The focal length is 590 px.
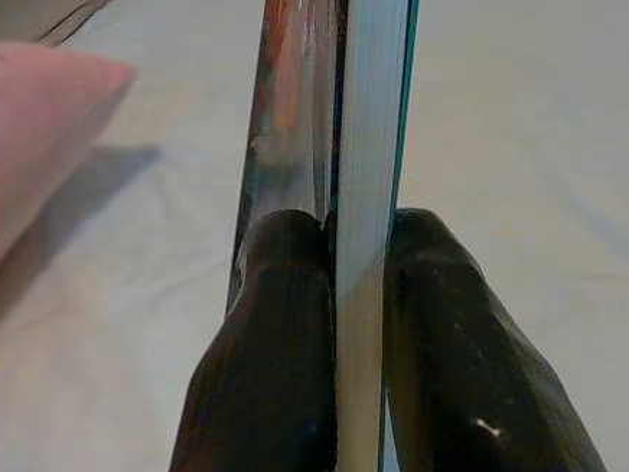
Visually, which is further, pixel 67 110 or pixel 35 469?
pixel 67 110

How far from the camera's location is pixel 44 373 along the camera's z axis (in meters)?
0.31

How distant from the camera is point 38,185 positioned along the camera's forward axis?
334 millimetres

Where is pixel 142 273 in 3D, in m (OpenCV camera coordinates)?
(-0.105, 0.022, 0.356)

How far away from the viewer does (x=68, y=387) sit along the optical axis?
0.30m

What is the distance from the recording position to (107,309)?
336 mm

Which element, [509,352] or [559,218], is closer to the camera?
[509,352]

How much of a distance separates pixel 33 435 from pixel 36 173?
0.459ft

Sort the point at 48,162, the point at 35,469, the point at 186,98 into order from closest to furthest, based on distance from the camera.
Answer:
the point at 35,469
the point at 48,162
the point at 186,98

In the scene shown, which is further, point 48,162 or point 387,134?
point 48,162

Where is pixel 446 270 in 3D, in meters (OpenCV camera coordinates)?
(0.016, 0.004, 0.074)

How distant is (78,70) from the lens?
0.35 meters

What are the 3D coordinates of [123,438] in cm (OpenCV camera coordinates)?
(-8.9, 9.4, 27.8)

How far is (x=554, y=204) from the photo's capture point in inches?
15.01

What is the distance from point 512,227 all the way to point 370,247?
0.31 meters

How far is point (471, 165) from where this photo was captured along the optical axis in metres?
0.42

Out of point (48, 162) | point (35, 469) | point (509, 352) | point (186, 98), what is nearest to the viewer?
point (509, 352)

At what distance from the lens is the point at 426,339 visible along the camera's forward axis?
0.07 m

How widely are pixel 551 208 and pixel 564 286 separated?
2.69 inches

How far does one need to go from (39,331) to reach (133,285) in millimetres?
56

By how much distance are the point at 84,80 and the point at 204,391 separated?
33.7 centimetres

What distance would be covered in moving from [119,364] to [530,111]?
1.157 feet

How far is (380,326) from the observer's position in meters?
0.09
